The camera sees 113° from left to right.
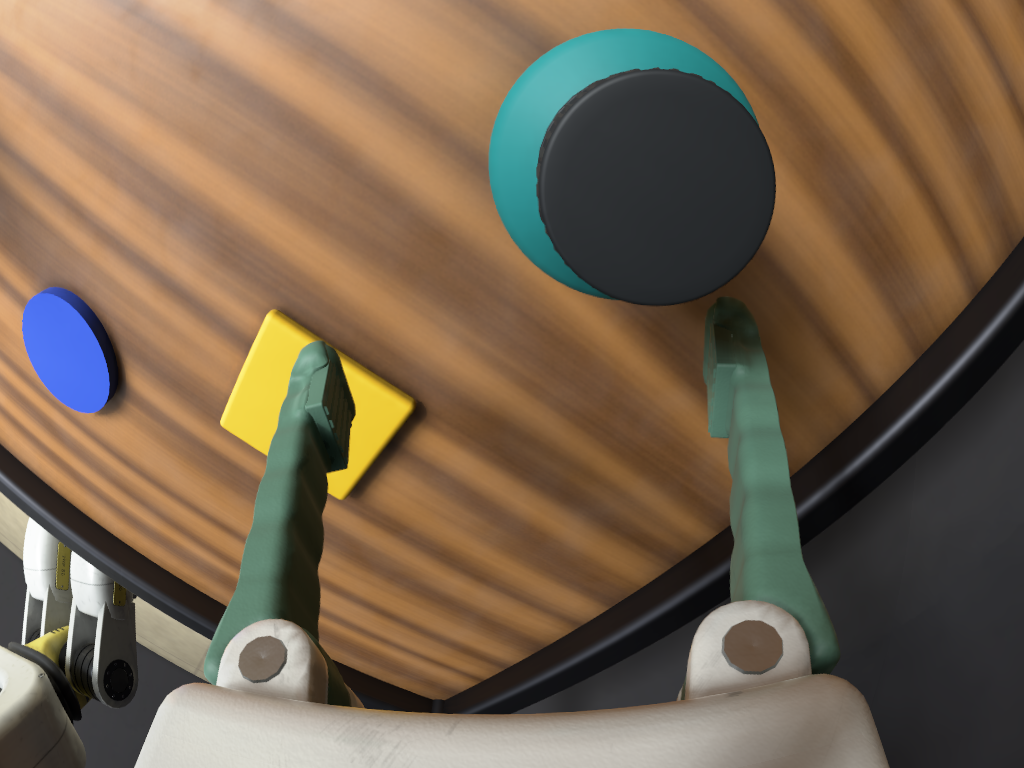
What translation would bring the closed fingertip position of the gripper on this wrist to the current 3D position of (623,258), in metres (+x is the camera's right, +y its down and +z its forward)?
(0.017, -0.013, -0.087)

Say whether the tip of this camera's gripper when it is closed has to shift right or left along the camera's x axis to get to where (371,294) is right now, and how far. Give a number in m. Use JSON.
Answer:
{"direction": "left", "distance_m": 0.069}

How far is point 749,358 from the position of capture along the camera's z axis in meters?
0.133

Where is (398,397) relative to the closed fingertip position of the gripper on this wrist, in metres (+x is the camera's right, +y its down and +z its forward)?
(-0.060, 0.016, 0.079)

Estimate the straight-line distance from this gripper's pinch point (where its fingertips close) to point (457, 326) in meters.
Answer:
0.075

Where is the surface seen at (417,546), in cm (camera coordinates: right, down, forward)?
(-6.2, 10.7, 32.7)

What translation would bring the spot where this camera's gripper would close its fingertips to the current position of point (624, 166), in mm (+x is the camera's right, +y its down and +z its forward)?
(16, -28, -96)

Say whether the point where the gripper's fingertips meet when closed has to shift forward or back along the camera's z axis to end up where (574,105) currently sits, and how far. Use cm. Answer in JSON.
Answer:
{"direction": "back", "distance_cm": 10.1}

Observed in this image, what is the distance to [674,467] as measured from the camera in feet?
0.928

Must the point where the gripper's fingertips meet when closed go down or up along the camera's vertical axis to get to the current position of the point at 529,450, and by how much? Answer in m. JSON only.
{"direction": "down", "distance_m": 0.045}

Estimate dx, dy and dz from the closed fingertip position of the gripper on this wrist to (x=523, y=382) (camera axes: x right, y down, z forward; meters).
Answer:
(0.003, 0.008, 0.081)

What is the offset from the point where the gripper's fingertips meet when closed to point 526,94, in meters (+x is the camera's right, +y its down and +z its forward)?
(0.000, -0.051, -0.080)

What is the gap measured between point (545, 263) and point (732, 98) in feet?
0.187

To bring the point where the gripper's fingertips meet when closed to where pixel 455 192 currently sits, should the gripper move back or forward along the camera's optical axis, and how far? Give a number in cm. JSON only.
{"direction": "forward", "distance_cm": 3.3}

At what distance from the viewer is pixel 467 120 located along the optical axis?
0.633ft

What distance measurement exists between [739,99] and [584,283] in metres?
0.056

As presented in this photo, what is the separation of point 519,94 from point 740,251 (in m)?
0.056

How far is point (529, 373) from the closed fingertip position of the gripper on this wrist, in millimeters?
78

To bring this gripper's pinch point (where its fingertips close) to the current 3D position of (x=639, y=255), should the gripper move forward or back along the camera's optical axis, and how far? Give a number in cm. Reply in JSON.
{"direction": "back", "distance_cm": 8.8}

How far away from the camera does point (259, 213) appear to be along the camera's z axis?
0.215 m
